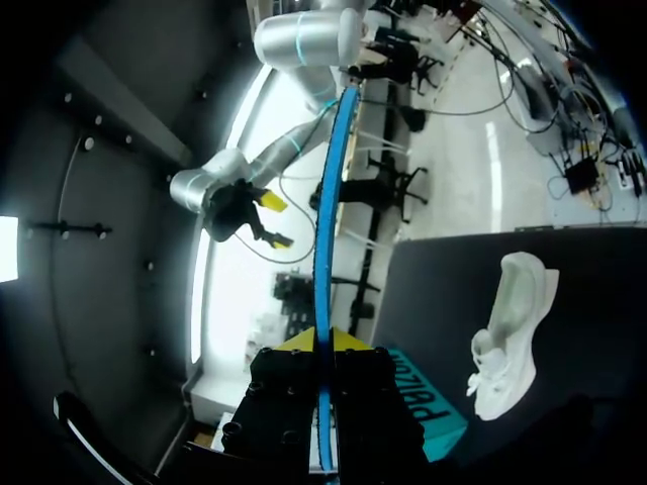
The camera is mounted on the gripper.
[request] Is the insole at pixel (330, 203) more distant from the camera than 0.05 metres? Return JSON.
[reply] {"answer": true}
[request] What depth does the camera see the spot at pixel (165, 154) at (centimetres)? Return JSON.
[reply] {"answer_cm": 182.9}
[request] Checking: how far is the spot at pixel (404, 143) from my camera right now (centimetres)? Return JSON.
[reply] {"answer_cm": 263.3}
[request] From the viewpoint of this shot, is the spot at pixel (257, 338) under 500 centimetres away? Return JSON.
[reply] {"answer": true}
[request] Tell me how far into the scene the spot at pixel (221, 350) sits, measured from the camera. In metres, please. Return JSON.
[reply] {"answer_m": 3.076}
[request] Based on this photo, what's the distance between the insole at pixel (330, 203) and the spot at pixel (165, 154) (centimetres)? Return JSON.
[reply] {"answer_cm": 279.4}
